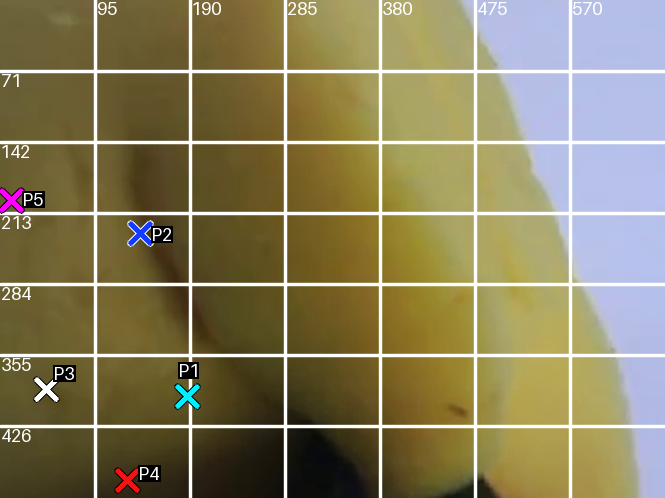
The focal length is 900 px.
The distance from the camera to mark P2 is 10.9 cm.
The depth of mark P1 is 11.0 cm.
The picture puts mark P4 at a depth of 11.2 cm.
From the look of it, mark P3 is 10.9 cm from the camera.
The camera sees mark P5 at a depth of 10.8 cm.
